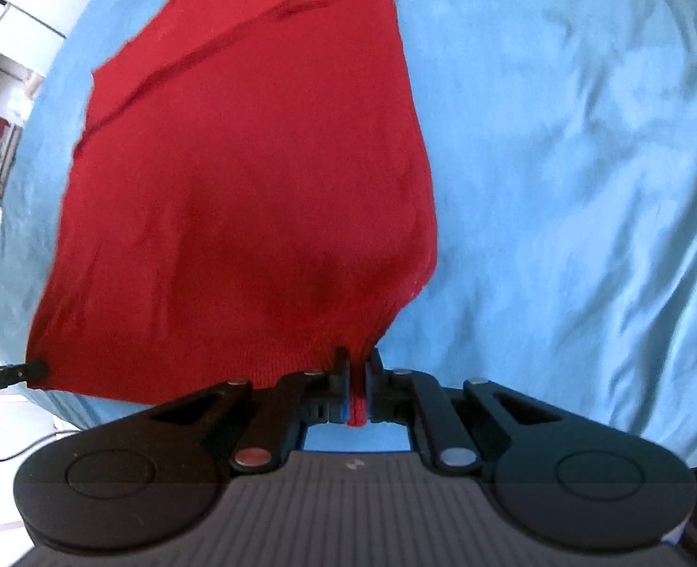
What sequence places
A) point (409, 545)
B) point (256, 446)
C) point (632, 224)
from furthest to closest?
point (632, 224), point (256, 446), point (409, 545)

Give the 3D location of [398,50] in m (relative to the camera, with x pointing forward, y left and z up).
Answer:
(0.222, -0.037, 0.178)

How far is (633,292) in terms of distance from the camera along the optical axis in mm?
164

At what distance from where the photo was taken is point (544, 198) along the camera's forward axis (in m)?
0.190

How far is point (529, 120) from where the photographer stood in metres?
0.199

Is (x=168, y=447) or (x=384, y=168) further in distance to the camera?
(x=384, y=168)

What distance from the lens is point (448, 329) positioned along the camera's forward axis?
19.8 cm

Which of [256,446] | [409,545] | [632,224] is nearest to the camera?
[409,545]

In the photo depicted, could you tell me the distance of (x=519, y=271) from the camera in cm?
18.9

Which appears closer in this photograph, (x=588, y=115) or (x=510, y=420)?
(x=510, y=420)

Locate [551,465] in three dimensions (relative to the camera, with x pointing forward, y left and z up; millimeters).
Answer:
(52, -39, -35)

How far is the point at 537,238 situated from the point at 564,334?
0.060 metres

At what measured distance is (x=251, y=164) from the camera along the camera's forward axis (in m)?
0.245

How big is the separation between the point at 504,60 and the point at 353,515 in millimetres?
292

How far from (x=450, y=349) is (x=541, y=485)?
0.496 feet

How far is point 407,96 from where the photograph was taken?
0.706 feet

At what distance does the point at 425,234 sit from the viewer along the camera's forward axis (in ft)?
0.666

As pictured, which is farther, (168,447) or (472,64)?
(472,64)

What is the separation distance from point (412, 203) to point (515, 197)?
0.067m

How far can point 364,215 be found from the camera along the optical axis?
203mm

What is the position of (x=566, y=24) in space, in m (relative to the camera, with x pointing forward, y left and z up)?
(0.193, -0.186, 0.225)

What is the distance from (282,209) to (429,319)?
117 mm

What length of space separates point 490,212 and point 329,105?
0.430ft
